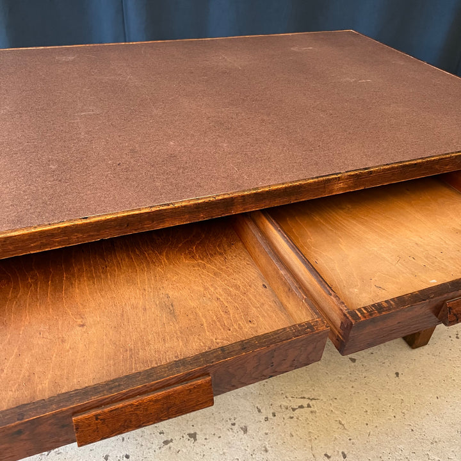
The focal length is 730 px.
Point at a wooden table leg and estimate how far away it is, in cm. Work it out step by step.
Location: (419, 338)
Edge pixels: (407, 343), (435, 328)
Apparent span = sqrt((435 - 407)**2 + (343 - 328)**2) = 32 px
Real span ~ 6.0 cm
Distance from the camera = focal length * real span / apparent span = 730 * 6.0 / 32 = 136.9 cm
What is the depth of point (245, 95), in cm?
145.6
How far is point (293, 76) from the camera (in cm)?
157.5
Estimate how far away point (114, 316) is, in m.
1.132
